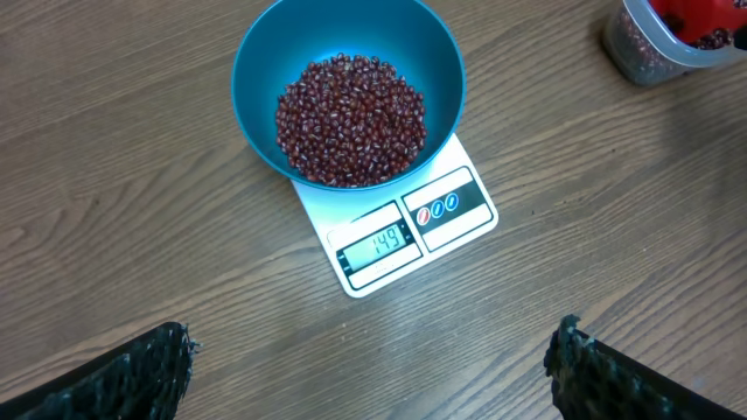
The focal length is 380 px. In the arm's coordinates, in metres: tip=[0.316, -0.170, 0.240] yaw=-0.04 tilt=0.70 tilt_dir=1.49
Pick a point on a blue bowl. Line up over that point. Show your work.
Blue bowl: at (251, 70)
Spot straight below the gripper: (365, 317)
Error right in the picture ≈ -0.089 m
Error up in the picture ≈ 0.184 m
Picture right, in the arm's axes = (cos(yaw), sin(yaw)) = (cos(-0.04), sin(-0.04)) = (0.999, -0.040)
Picture up, in the arm's axes = (-sin(yaw), cos(yaw)) = (0.040, 0.999)
Move = error right × picture right + error up × picture up = -0.089 × (0.999, -0.040) + 0.184 × (0.040, 0.999) = (-0.082, 0.187) m
New position = tip + move = (0.316, -0.170) + (-0.082, 0.187) = (0.234, 0.017) m
Distance to move = √((-0.082)² + 0.187²) = 0.204 m
Lined up already (within 0.02 m)? 0.204 ≥ 0.02, so no
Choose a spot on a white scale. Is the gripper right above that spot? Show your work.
White scale: at (449, 238)
Spot straight below the gripper: (365, 317)
Error right in the picture ≈ 0.074 m
Error up in the picture ≈ 0.068 m
Picture right, in the arm's axes = (cos(yaw), sin(yaw)) = (cos(-0.04), sin(-0.04)) = (0.999, -0.040)
Picture up, in the arm's axes = (-sin(yaw), cos(yaw)) = (0.040, 0.999)
Move = error right × picture right + error up × picture up = 0.074 × (0.999, -0.040) + 0.068 × (0.040, 0.999) = (0.077, 0.065) m
New position = tip + move = (0.316, -0.170) + (0.077, 0.065) = (0.393, -0.105) m
Distance to move = √(0.077² + 0.065²) = 0.101 m
Lined up (within 0.02 m)? 0.101 ≥ 0.02, so no
